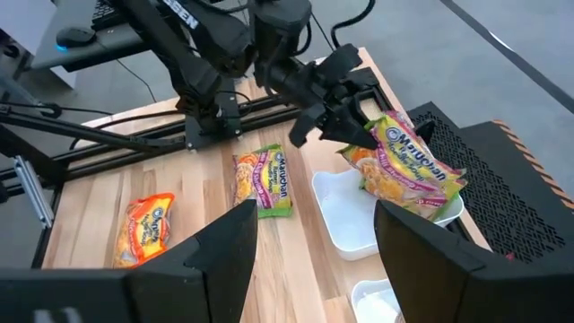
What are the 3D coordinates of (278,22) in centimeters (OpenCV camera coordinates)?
(-1.5, -16.8, 34.6)

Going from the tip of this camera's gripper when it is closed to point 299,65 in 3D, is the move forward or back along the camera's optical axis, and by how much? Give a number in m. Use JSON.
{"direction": "forward", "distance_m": 0.301}

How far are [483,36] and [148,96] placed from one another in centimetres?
233.0

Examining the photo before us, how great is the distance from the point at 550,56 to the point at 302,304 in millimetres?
2244

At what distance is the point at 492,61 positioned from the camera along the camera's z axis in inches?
71.87

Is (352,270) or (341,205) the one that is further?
(341,205)

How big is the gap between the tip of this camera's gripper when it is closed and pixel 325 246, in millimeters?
401

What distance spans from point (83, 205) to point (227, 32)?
0.485 meters

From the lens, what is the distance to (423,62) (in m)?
1.914

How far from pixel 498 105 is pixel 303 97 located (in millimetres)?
1704

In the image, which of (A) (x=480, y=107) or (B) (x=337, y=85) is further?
(A) (x=480, y=107)

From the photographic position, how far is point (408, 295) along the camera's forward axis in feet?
0.268

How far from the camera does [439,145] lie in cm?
88.2

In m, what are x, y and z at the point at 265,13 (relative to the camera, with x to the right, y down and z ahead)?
(-0.030, -0.180, 0.349)

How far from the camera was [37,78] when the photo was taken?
2306 millimetres

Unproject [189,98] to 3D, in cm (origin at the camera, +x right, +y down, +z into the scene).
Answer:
(-19.4, -12.4, 55.5)

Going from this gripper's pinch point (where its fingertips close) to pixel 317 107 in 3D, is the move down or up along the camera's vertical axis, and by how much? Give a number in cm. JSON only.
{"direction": "up", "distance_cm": 8.8}

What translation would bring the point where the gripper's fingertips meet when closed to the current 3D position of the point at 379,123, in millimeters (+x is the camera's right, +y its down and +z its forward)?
(113, -74, 297)

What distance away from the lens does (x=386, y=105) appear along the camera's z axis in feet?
2.037

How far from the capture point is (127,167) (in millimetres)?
648

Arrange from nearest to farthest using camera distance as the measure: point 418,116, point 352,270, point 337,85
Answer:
point 337,85, point 352,270, point 418,116

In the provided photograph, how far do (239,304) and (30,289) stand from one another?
0.184 feet

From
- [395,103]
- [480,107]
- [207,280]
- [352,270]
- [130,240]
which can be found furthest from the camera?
[480,107]

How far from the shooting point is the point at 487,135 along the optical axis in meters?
1.473

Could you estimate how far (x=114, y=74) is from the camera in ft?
7.219

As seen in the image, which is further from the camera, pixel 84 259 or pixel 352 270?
pixel 84 259

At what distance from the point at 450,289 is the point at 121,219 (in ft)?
2.091
